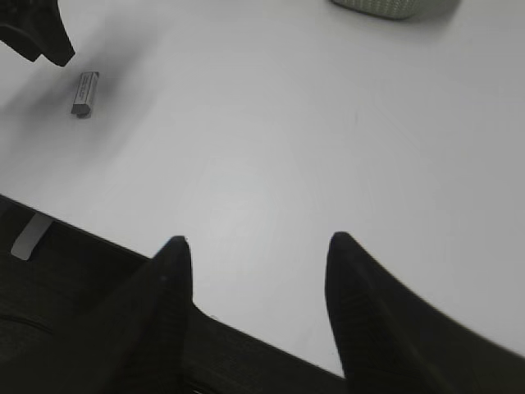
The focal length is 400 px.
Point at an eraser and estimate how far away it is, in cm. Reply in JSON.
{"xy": [84, 98], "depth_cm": 43.0}
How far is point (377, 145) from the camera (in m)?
0.397
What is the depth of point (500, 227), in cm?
35.1
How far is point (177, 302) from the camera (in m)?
0.103
